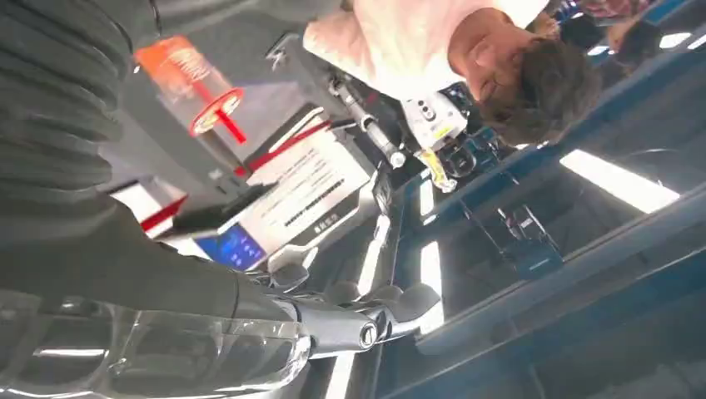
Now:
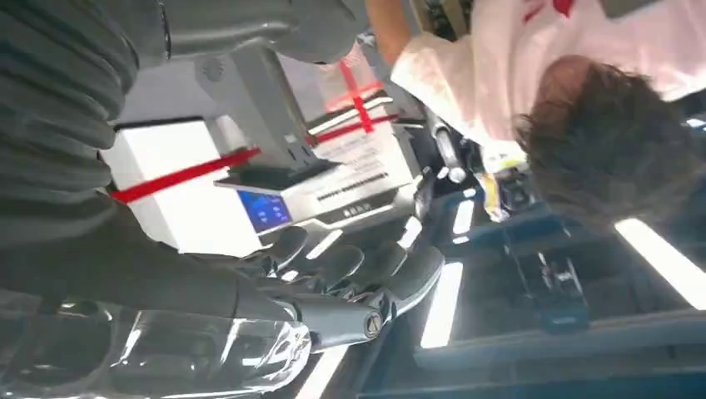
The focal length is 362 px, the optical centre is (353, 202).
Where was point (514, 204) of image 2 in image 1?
[460, 170]
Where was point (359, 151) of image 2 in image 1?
[310, 167]
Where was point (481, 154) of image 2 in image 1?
[413, 133]
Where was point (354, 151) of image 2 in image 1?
[305, 168]
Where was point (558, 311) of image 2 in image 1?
[531, 256]
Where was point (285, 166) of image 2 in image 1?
[219, 203]
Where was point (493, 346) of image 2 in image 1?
[485, 310]
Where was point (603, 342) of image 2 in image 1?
[581, 271]
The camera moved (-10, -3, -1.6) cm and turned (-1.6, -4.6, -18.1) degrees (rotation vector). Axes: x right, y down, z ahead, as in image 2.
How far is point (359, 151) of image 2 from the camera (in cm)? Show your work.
Match in image 1: (310, 167)
Lens distortion: small
Without the rotation = (310, 167) rotated by (1.6, 4.6, 18.1) degrees = (353, 150)
Parallax in x = 353 - 359 = -6 px, too small to triangulate
Depth by eye ≈ 564.2 cm
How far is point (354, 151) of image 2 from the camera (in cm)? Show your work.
Match in image 1: (305, 168)
Lens distortion: small
Without the rotation = (305, 168) rotated by (1.6, 4.6, 18.1) degrees = (348, 150)
Parallax in x = 348 - 354 = -6 px, too small to triangulate
Depth by eye ≈ 563.6 cm
